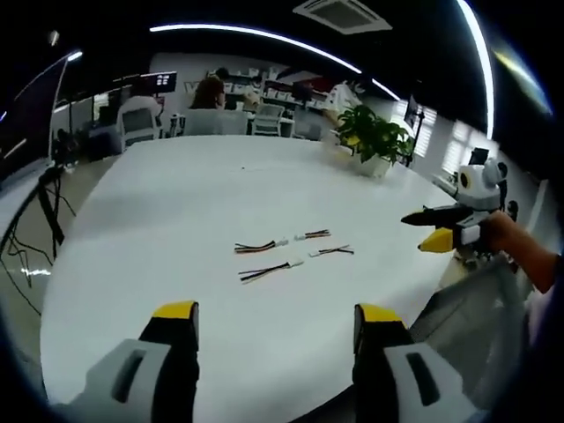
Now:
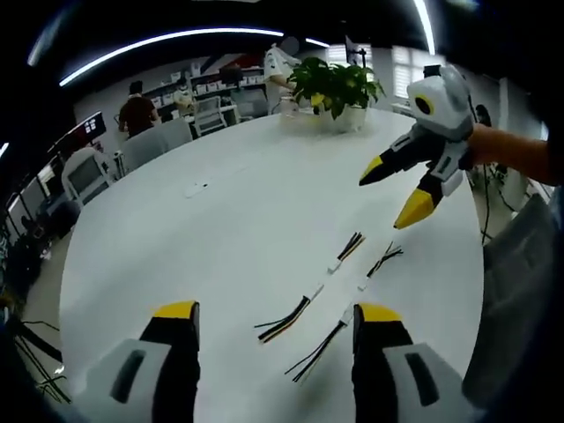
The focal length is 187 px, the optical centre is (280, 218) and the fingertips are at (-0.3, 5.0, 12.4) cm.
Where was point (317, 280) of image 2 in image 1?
[286, 239]
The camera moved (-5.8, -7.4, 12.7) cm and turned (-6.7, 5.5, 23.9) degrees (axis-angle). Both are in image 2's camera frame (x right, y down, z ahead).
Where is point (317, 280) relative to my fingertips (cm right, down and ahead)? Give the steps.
Match in image 1: (286, 239)
Lens distortion: small
With the camera's turn undone = (286, 239) rotated by (6.7, -5.5, -23.9) degrees = (272, 217)
Shift in y = 217 - 280 = -63 px
Pixels from centre = 217 - 218 = -1 px
Depth = (focal length · move down - pixels from centre · move ahead) / shift = (187 · (-7.4) - (-1) · 12.7) / (-63) = (-1383.8 - (-12.7)) / (-63) = -1371.1 / (-63) = 21.8 cm
Right of the camera ≈ 4.5 cm
Down from the camera ≈ 7.6 cm
Offset = (right, down, depth) - fingertips = (4.5, 7.6, 21.8) - (-0.3, 5.0, 12.4) = (4.8, 2.6, 9.4) cm
If I closed now, would that point be between the fingertips? no
